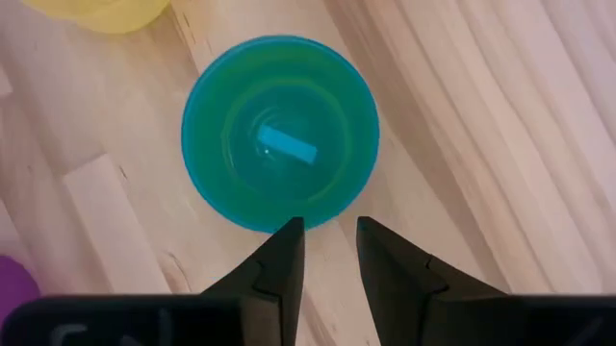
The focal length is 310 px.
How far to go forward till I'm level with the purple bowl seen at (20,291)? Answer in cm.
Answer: 8.9
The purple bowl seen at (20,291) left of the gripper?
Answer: Yep
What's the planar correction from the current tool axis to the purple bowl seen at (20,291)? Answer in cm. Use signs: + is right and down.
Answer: -22.4, 10.8
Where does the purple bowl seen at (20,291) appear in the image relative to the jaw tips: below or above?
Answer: Below
